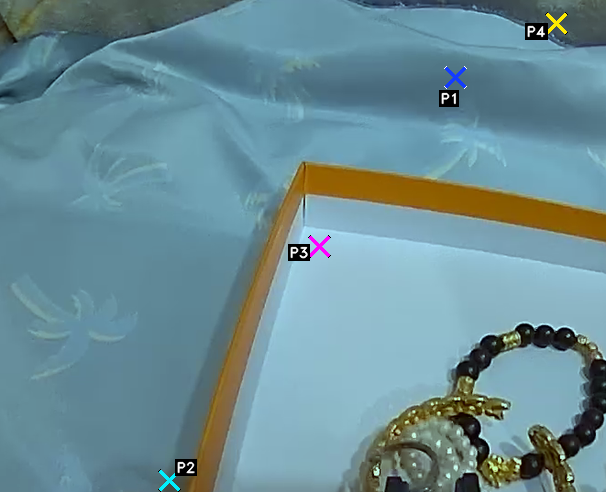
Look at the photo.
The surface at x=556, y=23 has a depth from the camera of 30.3 centimeters.
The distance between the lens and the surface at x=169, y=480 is 14.5 centimeters.
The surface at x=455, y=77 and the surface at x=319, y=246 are 11.3 centimeters apart.
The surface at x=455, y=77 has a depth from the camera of 26.4 centimeters.
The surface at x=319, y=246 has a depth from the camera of 22.9 centimeters.
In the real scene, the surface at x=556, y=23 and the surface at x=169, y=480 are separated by 31.8 centimeters, point to point.
